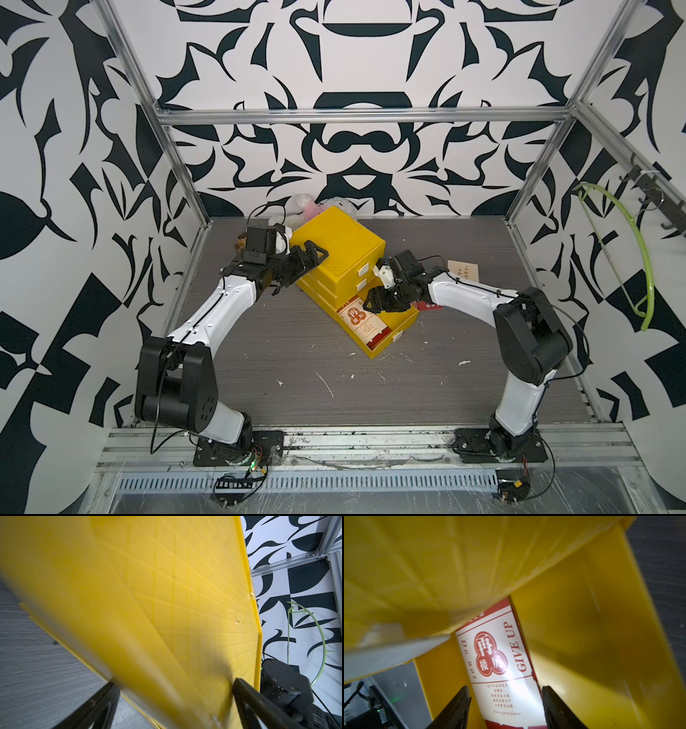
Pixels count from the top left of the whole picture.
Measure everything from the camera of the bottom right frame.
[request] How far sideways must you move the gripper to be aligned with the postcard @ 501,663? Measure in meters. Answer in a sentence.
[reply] The left-right offset of the postcard @ 501,663 with respect to the end effector is 0.011 meters to the left.
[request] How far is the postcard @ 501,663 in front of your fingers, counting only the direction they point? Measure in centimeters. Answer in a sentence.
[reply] The approach depth from the fingertips to the postcard @ 501,663 is about 5.2 centimeters.
